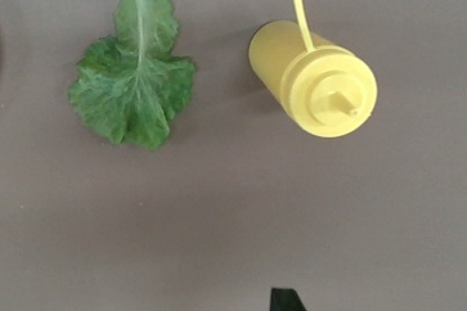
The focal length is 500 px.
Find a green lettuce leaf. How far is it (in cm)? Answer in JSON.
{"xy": [130, 90], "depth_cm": 49.5}
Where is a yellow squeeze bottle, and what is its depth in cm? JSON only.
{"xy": [326, 88], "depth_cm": 33.7}
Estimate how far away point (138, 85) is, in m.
0.492
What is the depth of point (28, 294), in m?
0.593
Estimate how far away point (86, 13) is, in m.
0.488
